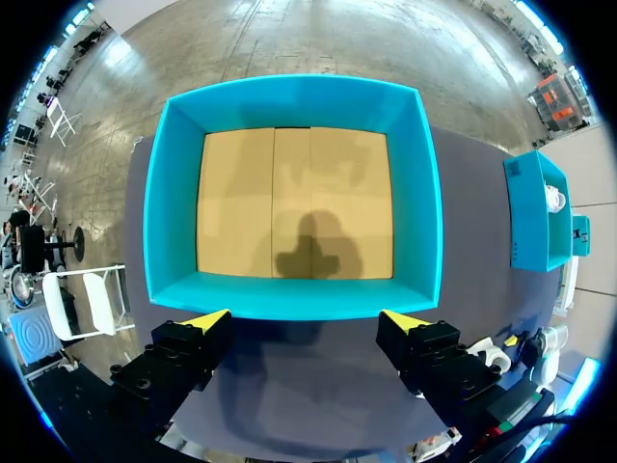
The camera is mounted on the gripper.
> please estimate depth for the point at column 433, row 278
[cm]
21 centimeters
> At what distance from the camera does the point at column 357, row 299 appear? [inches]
10 inches
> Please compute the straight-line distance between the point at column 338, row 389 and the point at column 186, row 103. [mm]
601 millimeters
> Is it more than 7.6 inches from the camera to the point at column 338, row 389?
yes
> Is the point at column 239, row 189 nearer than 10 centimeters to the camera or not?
no
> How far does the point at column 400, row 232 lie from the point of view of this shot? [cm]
31 centimeters
